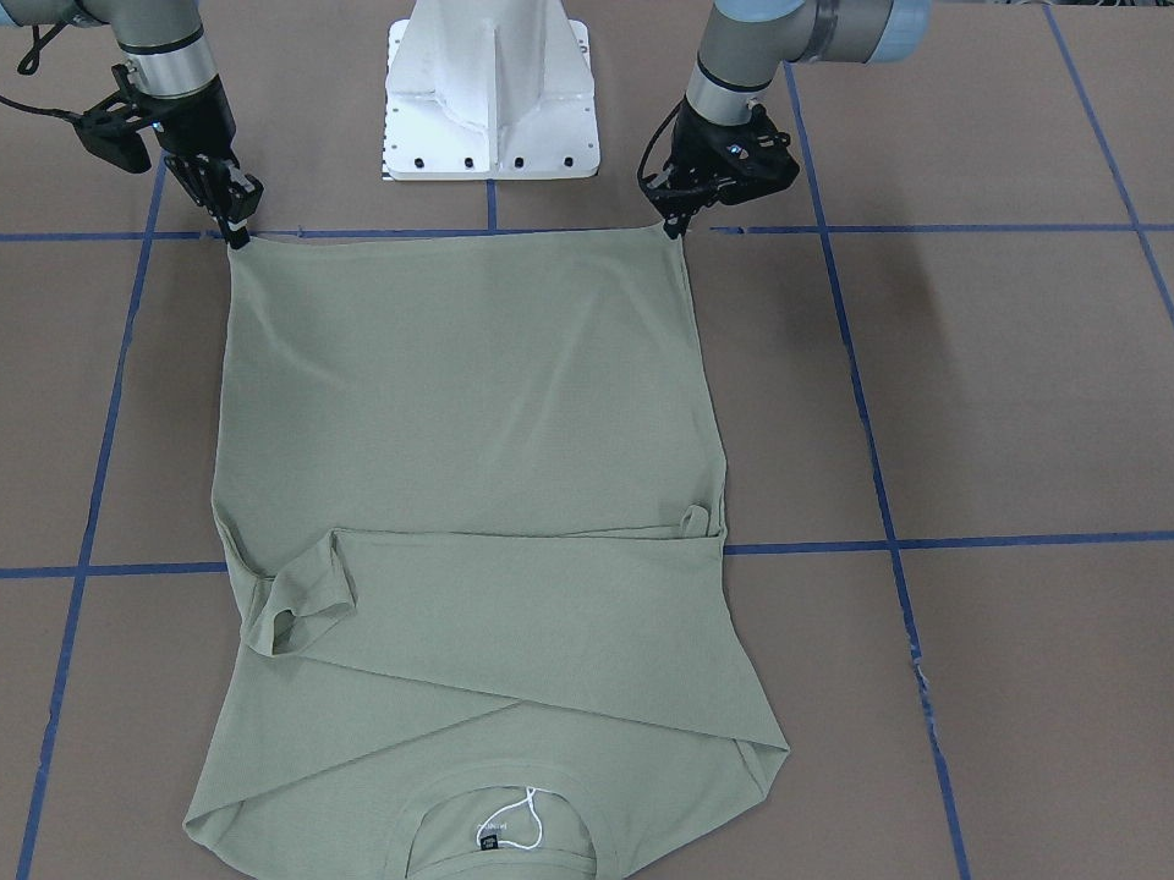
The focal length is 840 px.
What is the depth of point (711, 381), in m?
0.923
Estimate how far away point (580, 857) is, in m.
0.723
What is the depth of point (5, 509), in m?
0.835
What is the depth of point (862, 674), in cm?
80.3
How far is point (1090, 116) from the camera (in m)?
1.126
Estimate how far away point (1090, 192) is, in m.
1.068
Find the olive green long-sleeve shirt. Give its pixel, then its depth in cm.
(470, 522), 84.2 cm
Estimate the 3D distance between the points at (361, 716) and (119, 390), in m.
0.435
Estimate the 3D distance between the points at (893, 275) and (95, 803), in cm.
98.8
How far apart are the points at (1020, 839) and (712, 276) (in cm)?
63.9
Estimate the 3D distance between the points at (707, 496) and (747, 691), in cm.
19.7
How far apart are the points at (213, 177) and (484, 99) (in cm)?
32.5
